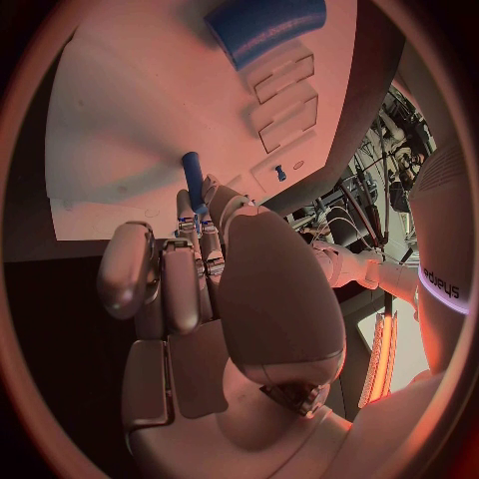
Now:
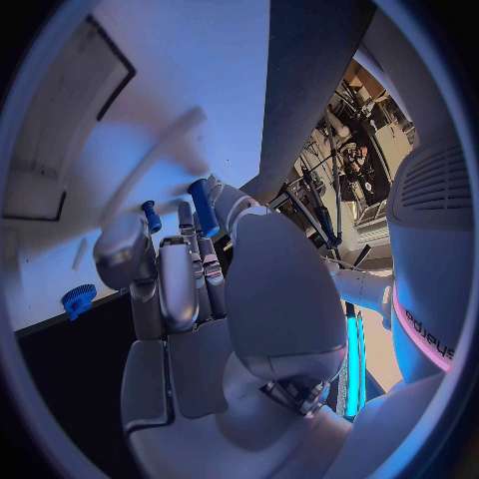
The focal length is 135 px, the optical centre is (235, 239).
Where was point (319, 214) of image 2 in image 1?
[370, 212]
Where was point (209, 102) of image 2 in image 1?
[316, 125]
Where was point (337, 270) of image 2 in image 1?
[381, 261]
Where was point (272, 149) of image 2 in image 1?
[336, 149]
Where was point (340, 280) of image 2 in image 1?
[383, 270]
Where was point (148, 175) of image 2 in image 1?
[286, 151]
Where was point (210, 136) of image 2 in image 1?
[312, 139]
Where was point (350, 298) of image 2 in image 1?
[389, 287]
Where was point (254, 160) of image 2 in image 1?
[325, 155]
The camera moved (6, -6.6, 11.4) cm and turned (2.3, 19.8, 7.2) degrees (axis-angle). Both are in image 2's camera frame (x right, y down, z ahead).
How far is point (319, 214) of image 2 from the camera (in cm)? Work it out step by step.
Same point in image 1: (370, 212)
Lens distortion: too large to triangulate
Depth by eye ≈ 61.3 cm
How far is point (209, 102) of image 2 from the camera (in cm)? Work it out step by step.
Same point in image 1: (316, 125)
Lens distortion: too large to triangulate
Depth by eye ≈ 6.8 cm
